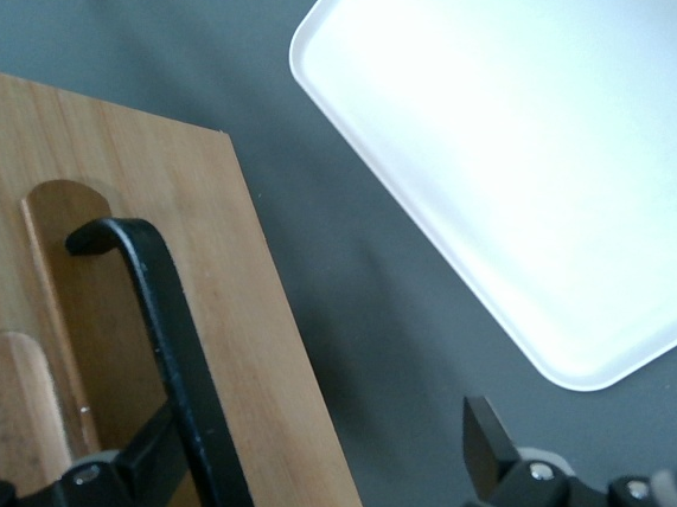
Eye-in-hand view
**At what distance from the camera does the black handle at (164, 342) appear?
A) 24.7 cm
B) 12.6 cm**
B)

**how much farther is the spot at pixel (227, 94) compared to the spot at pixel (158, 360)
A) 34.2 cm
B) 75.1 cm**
A)

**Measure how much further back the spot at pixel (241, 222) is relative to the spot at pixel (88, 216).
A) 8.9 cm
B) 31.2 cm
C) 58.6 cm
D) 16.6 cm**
A)

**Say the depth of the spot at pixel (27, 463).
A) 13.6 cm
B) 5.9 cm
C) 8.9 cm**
A)

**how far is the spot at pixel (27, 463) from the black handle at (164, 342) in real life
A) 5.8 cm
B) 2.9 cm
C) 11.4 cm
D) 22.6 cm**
A)

